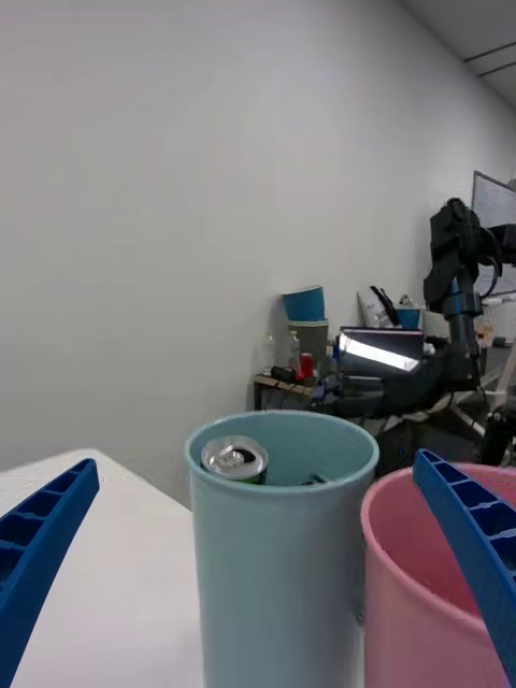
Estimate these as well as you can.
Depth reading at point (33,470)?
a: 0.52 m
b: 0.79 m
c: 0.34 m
b
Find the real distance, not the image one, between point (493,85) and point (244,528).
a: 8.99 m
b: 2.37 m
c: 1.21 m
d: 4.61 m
d
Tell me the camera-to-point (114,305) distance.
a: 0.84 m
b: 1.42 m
b
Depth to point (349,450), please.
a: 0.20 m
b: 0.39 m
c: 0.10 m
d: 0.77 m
b
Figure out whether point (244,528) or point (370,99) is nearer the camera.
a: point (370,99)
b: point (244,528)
b
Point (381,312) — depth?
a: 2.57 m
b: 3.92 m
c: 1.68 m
a
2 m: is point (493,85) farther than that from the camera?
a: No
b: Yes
b
